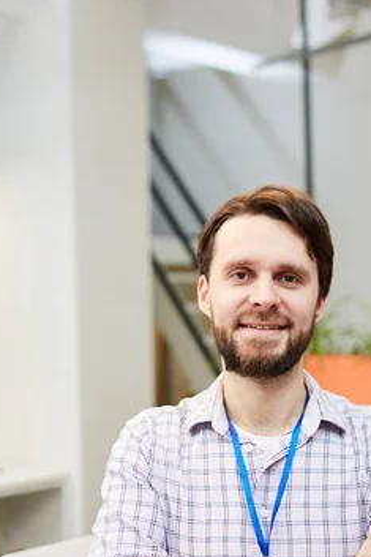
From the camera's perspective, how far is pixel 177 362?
7.06m

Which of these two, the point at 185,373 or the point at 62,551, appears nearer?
the point at 62,551

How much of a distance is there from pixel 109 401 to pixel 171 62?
379 cm

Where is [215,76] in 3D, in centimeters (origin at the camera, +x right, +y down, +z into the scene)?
(27, -180, 786)

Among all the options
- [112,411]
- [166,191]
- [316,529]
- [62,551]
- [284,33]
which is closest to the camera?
[316,529]

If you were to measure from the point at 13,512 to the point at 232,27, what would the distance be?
3701 mm

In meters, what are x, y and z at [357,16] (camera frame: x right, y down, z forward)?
(1.27, -1.93, 6.52)

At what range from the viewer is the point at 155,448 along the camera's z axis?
1500mm

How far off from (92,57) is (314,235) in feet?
13.0

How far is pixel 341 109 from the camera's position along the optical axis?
6705mm

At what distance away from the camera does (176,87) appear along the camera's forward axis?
8.38 m

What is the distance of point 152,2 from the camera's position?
19.0 ft

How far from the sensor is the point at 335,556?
139 centimetres

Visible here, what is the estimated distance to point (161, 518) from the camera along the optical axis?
1.44m

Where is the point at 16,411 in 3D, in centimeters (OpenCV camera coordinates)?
(-107, 84, 555)

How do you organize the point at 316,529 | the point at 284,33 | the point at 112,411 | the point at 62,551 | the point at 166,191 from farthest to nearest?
the point at 166,191 → the point at 284,33 → the point at 112,411 → the point at 62,551 → the point at 316,529

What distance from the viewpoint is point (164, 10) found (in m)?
5.87

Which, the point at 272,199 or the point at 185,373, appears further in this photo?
the point at 185,373

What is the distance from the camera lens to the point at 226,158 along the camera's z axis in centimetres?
777

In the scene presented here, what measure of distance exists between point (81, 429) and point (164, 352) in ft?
8.40

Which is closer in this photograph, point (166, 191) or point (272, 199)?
point (272, 199)

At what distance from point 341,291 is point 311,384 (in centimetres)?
513

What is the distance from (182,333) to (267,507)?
208 inches
